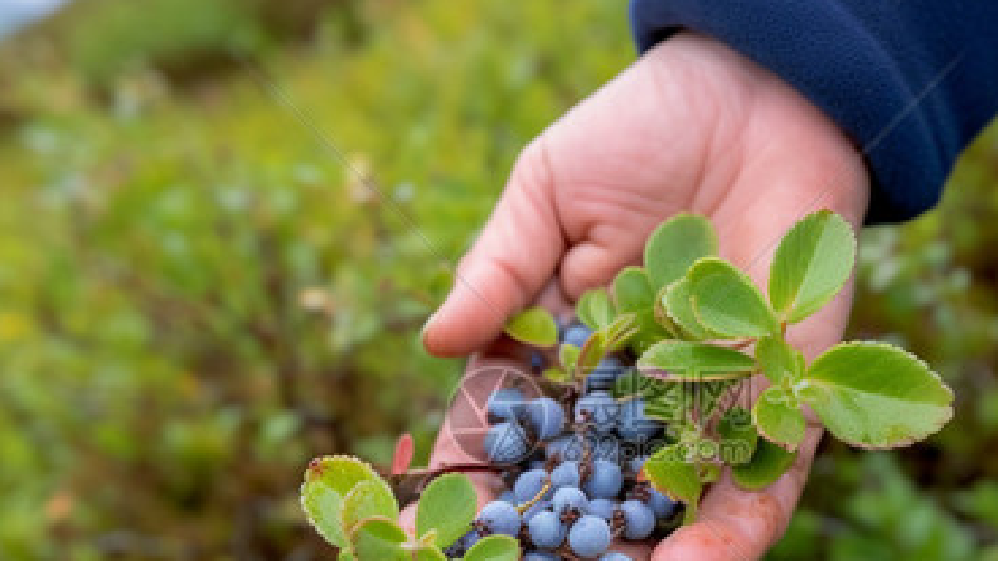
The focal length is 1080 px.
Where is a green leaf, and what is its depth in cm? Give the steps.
Location: (877, 397)
Edges: (806, 380), (953, 413)
Size in pixels = sqrt((953 - 806)^2 + (413 - 380)^2) = 151 px
True size: about 3.2 cm
Distance = focal length * true size / size in pixels = 1080 * 3.2 / 151 = 22.9 cm
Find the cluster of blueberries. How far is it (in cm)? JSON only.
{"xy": [570, 491], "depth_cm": 23.5}
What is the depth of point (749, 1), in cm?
30.7
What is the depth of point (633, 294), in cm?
27.1
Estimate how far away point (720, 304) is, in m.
0.233
